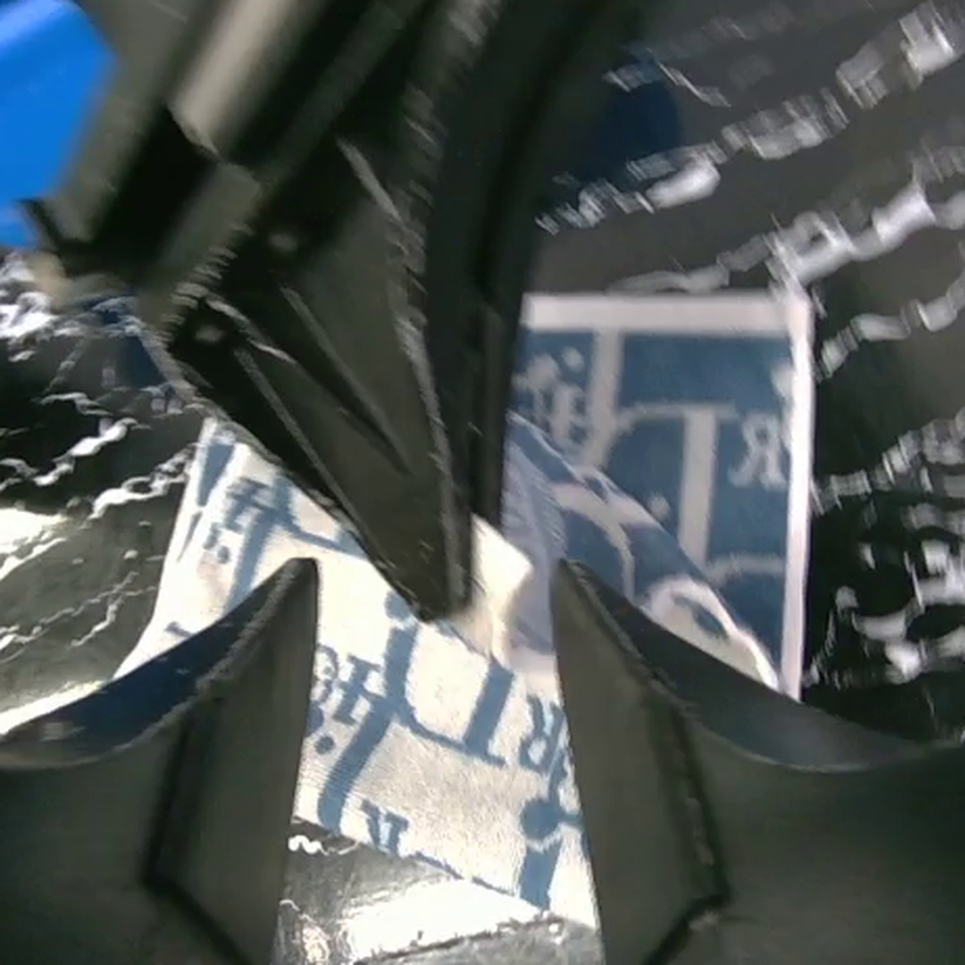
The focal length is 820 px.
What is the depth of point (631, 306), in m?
0.319
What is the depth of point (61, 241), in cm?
13.9
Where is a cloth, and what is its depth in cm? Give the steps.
Position in the image: (658, 437)
Endpoints: (399, 853), (592, 296)
Size in pixels = sqrt((592 - 399)**2 + (853 - 296)**2) = 589 px
Actual size ~ 21.6 cm
Depth = focal length * actual size / size in pixels = 820 * 21.6 / 589 = 30.1 cm
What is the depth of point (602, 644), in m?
0.103
